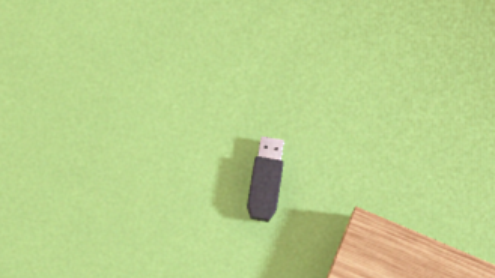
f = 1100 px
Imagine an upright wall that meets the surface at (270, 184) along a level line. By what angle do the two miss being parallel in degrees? 90
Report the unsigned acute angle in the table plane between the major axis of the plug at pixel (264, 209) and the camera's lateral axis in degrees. 81
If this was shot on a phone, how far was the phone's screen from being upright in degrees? 70
